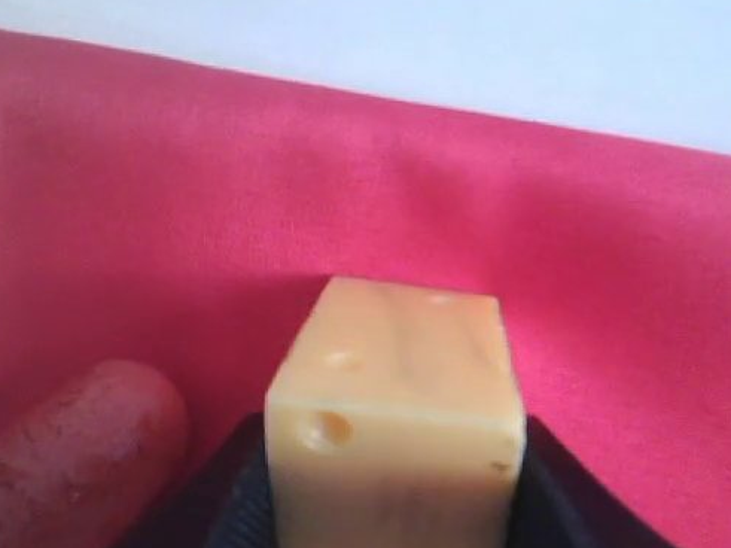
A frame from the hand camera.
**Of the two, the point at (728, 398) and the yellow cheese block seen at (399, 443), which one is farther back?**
point at (728, 398)

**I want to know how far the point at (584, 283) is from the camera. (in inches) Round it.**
5

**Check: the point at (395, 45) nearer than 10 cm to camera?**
No

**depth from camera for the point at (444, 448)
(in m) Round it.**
0.09

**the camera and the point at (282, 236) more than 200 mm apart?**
No

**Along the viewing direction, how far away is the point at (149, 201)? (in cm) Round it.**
14

